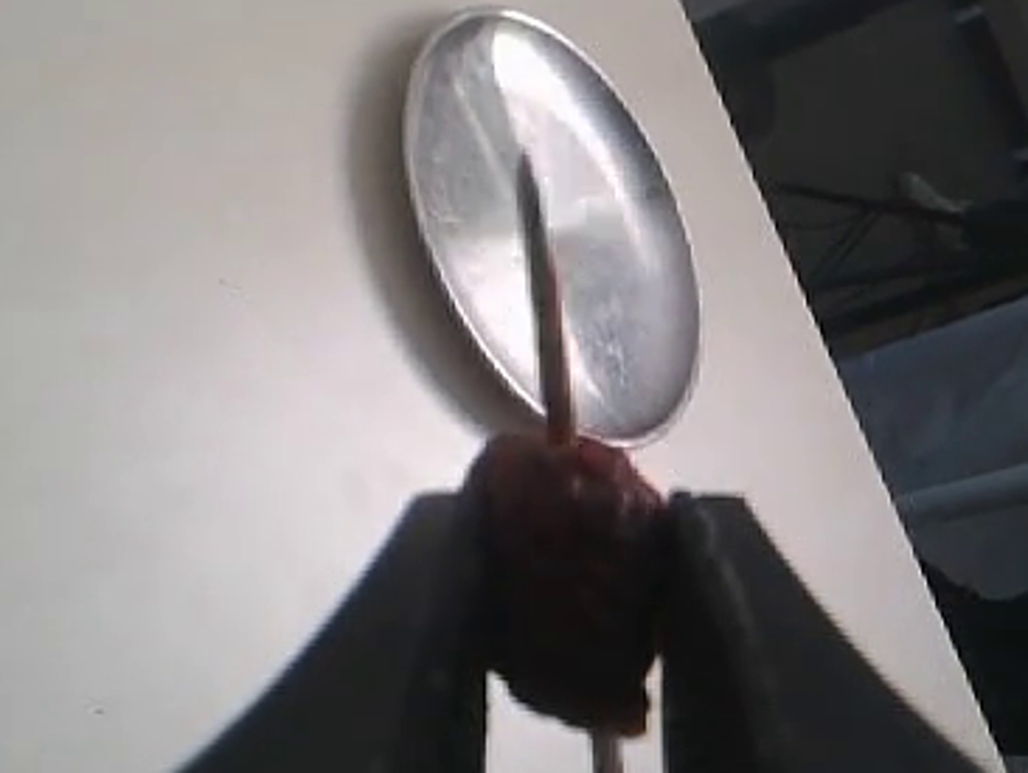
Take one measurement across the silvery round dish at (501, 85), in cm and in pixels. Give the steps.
Real size ≈ 19.9 cm
Edge pixels: (449, 23), (655, 435)
Size in the image = sqrt((655 - 449)^2 + (435 - 23)^2) = 461 px
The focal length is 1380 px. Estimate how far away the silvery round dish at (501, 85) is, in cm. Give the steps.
Depth = focal length * real size / size in the image = 1380 * 19.9 / 461 = 59.6 cm
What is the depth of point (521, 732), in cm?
48.1
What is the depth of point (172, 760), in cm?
37.1
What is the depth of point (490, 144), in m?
0.592
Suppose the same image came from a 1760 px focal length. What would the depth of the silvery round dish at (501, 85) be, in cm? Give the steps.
Depth = focal length * real size / size in the image = 1760 * 19.9 / 461 = 76.0 cm
